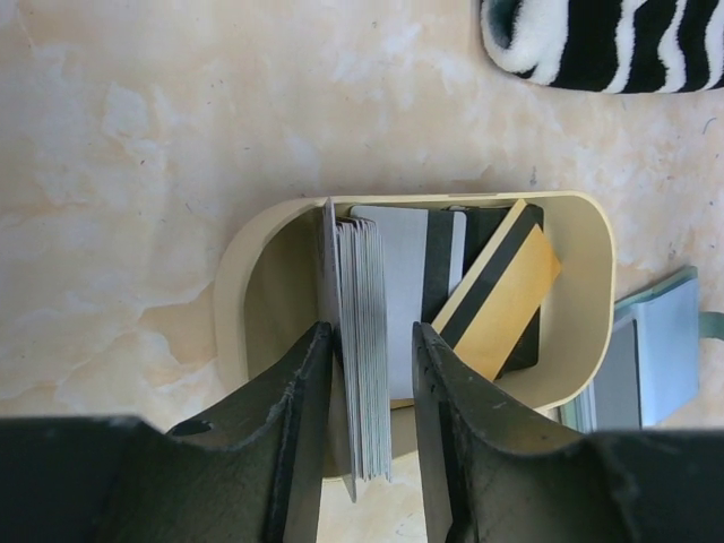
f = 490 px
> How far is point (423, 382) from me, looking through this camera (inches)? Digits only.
4.6
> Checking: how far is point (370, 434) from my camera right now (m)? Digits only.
0.157
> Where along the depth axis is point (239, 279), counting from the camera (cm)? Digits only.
15.4
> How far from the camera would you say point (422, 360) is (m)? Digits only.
0.117
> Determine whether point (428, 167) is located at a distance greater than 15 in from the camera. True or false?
False.
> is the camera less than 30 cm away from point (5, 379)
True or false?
True.
